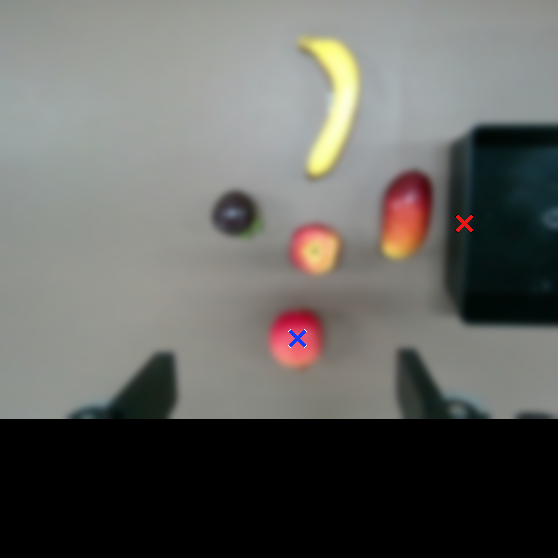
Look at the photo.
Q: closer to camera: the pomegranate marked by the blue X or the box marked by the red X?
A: The box is closest.
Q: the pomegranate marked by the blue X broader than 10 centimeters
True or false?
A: false
